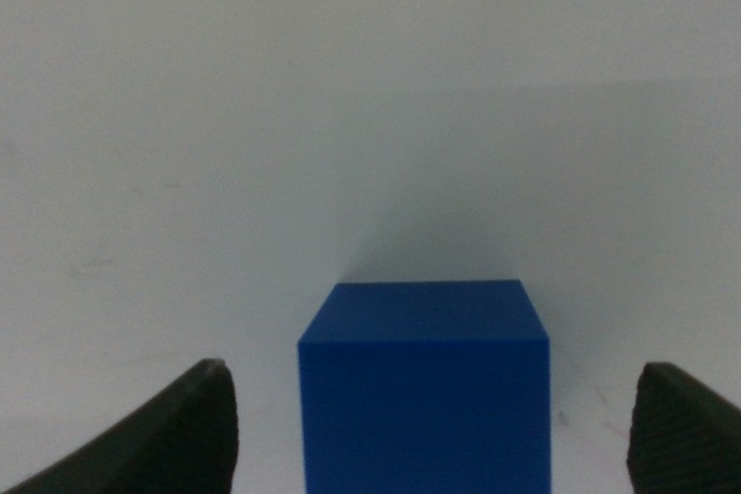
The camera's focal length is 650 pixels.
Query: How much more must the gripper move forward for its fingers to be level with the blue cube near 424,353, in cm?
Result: Estimated 1.5 centimetres.
